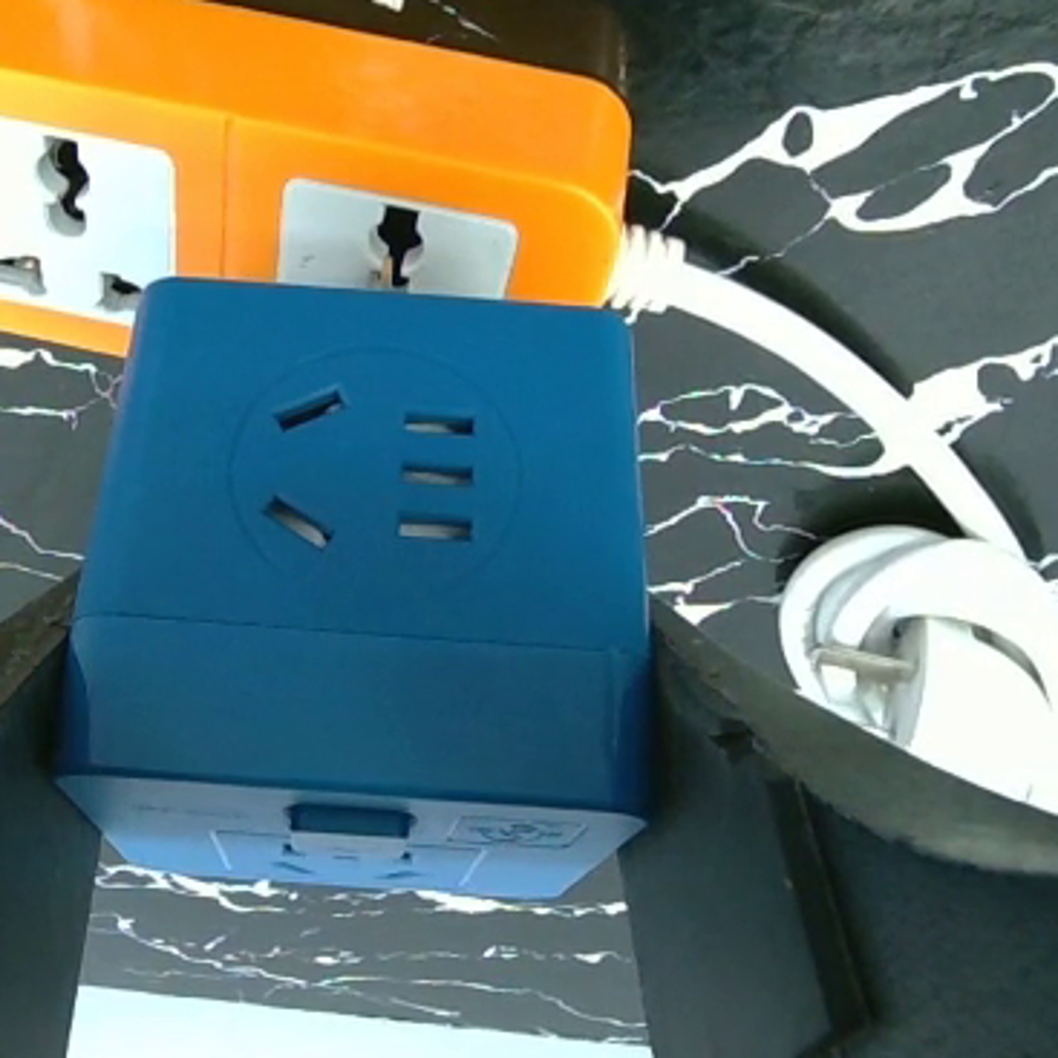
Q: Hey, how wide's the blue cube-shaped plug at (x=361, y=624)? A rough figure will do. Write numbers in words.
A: six centimetres
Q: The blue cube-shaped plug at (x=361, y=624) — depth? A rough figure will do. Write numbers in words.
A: eleven centimetres
